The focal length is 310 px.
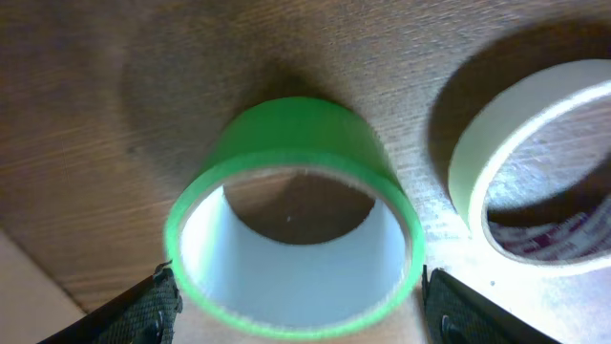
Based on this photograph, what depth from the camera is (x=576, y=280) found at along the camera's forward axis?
0.580ft

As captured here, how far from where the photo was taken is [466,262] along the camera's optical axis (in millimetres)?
173

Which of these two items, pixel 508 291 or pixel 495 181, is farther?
pixel 508 291

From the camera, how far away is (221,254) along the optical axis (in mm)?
139

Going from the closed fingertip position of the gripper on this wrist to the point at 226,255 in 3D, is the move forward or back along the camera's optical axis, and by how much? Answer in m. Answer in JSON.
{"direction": "forward", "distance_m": 0.047}

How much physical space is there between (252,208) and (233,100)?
57 mm

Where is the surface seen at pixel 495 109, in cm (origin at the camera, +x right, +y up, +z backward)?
(7.6, 2.4, -12.2)

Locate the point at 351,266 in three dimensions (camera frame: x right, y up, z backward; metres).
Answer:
(0.023, -0.045, -0.147)

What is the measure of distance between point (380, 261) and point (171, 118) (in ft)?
0.361

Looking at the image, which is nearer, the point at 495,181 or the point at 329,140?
the point at 329,140

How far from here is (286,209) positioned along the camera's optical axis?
0.158m

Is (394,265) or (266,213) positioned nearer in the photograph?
(394,265)

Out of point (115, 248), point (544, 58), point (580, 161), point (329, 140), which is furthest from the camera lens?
point (115, 248)

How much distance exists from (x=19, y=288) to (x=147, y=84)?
5.87 inches

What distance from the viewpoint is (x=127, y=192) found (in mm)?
156

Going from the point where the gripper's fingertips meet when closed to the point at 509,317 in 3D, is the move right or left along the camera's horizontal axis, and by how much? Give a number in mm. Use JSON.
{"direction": "right", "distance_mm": 44}

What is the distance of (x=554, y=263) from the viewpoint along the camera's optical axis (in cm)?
13.9

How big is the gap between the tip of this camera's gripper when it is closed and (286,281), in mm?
58

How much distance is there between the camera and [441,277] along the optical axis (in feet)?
0.279

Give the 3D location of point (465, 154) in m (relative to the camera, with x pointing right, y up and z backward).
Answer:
(0.068, 0.007, -0.128)

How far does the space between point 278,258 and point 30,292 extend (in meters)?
0.149

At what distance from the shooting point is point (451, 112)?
5.10 inches

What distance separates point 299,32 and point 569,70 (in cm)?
10.0

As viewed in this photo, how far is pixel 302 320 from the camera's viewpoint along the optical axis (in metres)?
0.131

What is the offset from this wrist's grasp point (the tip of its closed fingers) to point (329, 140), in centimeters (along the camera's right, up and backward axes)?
(0.9, 4.4, -0.1)

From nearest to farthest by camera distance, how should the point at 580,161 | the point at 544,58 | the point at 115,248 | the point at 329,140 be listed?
the point at 329,140, the point at 544,58, the point at 580,161, the point at 115,248

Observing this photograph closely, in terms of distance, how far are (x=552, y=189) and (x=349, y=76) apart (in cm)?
11.3
